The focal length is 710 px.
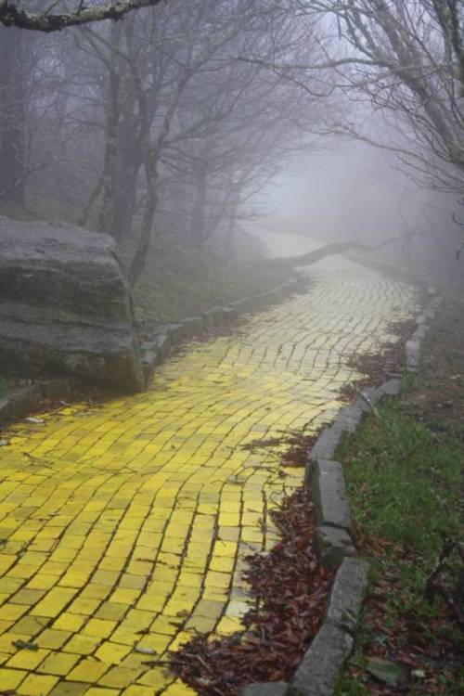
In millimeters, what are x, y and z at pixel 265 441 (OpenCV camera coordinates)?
(286, 788, 6031)

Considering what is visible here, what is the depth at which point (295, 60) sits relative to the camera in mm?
15664

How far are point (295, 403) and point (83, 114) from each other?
500 inches

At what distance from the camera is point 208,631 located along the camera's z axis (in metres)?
3.38

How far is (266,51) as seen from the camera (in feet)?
48.4

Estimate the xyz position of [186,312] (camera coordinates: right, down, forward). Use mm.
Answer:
(-795, -618, 12352)

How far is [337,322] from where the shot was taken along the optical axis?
1319 centimetres

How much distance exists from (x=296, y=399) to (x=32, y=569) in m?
4.09

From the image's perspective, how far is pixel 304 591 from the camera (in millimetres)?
3719

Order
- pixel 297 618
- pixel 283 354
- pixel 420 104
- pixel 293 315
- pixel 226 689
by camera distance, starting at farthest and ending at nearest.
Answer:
pixel 293 315
pixel 283 354
pixel 420 104
pixel 297 618
pixel 226 689

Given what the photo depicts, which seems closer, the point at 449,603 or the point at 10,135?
the point at 449,603

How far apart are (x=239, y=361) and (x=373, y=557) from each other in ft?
18.4

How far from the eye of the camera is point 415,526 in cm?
434

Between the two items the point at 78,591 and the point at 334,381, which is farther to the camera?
the point at 334,381

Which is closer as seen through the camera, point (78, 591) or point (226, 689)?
point (226, 689)

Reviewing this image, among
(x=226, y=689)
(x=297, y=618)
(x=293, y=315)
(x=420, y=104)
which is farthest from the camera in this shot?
(x=293, y=315)

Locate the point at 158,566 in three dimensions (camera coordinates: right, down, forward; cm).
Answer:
(-41, 121, 396)

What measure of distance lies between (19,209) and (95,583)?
11.8 m

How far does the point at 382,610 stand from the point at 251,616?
2.12 feet

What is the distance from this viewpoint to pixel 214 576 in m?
3.89

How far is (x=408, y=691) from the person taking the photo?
9.53 feet

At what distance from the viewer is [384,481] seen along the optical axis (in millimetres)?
4969

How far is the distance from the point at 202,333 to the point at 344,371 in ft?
9.81
